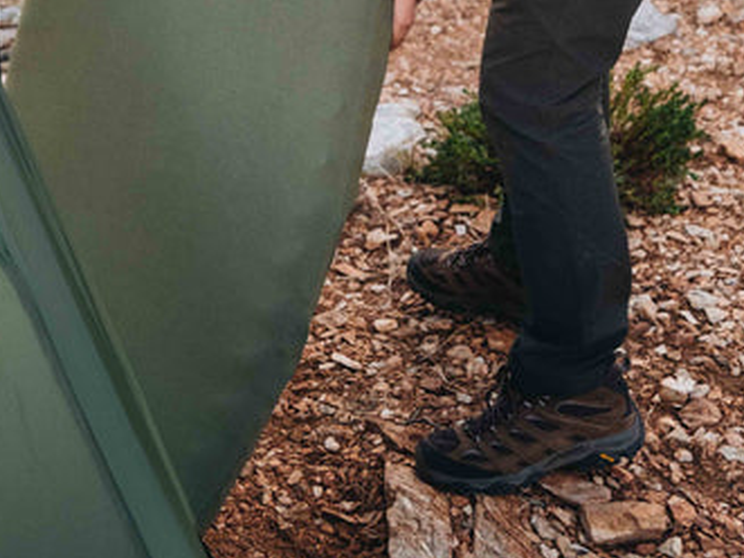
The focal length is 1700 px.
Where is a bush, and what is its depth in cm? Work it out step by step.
Pixel: (632, 145)
Edge pixels: (414, 172), (702, 136)
Apparent span = sqrt((702 - 414)^2 + (172 - 136)^2) = 290 px
Real span ≈ 53.6 cm
Distance = focal length * real span / apparent span = 1700 * 53.6 / 290 = 314.2 cm
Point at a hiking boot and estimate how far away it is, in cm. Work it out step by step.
Pixel: (531, 437)
Edge pixels: (416, 466), (637, 410)
Apparent span = sqrt((637 - 416)^2 + (466 - 410)^2) = 228 px
Real span ≈ 32.2 cm
Distance = focal length * real span / apparent span = 1700 * 32.2 / 228 = 240.1 cm
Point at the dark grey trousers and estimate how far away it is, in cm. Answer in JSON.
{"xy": [565, 86], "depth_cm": 217.3}
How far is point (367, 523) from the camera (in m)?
2.400
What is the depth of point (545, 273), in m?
2.261
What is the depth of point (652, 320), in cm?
280.2
